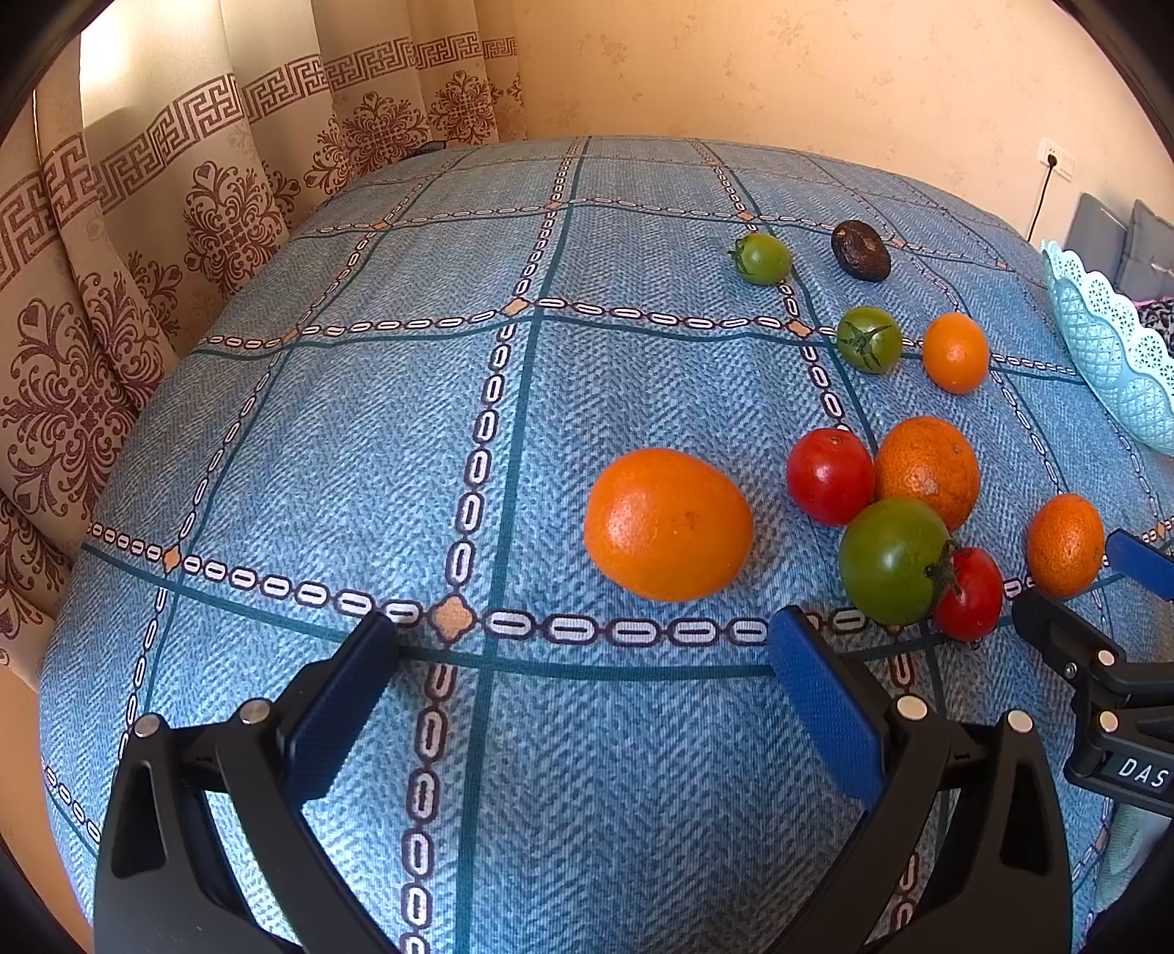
What distance separates the blue checked bedspread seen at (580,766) from the camera? Answer: 9.1 centimeters.
How wide is the orange fruit seen at (666,525) from the gripper's point of view? Answer: 4.1 centimeters.
Can you see whether the green fruit seen at (760,256) or the orange fruit seen at (666,525) is farther from the camera? Answer: The green fruit.
